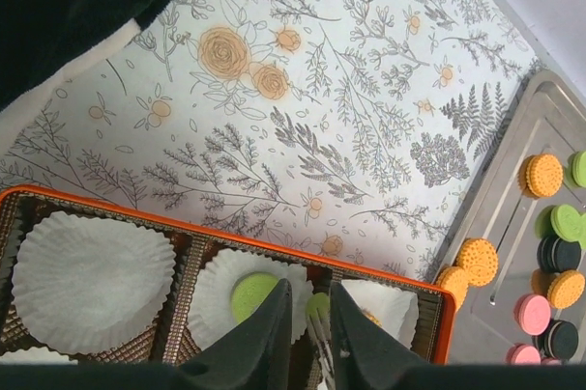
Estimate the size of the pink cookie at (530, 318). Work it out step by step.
True size: about 4.3 cm
Endpoints: (526, 332), (538, 295)
Size in pixels = sqrt((538 - 526)^2 + (332 - 295)^2) = 39 px
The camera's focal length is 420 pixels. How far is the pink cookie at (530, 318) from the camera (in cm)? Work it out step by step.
Depth = focal length * true size / size in pixels = 420 * 4.3 / 39 = 46.3 cm
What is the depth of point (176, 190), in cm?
30.4
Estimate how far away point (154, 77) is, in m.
0.295
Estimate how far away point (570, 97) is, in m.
0.481
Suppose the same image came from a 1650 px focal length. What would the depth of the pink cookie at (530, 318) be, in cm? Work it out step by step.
Depth = focal length * true size / size in pixels = 1650 * 4.3 / 39 = 181.9 cm
